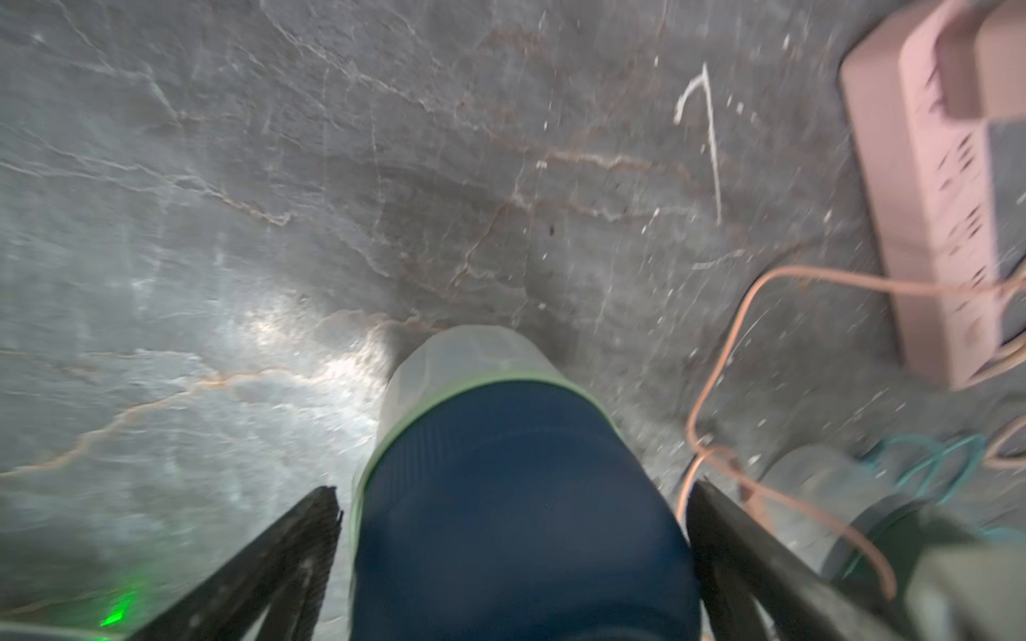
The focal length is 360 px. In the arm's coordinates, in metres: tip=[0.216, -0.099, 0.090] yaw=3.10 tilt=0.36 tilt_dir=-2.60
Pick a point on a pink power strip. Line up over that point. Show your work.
Pink power strip: pixel (924, 154)
Spot straight below the gripper: (461, 373)
Error right in the image ≈ 0.228 m
Error up in the image ≈ 0.093 m
Image right, in the arm's axes = (cos(yaw), sin(yaw)) = (cos(3.10), sin(3.10)) = (-0.999, 0.042)
Image up, in the arm's axes = (-sin(yaw), cos(yaw)) = (-0.042, -0.999)
Move = error right × image right + error up × image up = 0.228 × (-0.999, 0.042) + 0.093 × (-0.042, -0.999) = (-0.232, -0.083) m
Goal = tip + move = (0.216, -0.099) + (-0.232, -0.083) = (-0.016, -0.182) m
Length of the move = √((-0.232)² + (-0.083)²) = 0.246 m
Lined up already (within 0.02 m)? 0.246 ≥ 0.02, so no
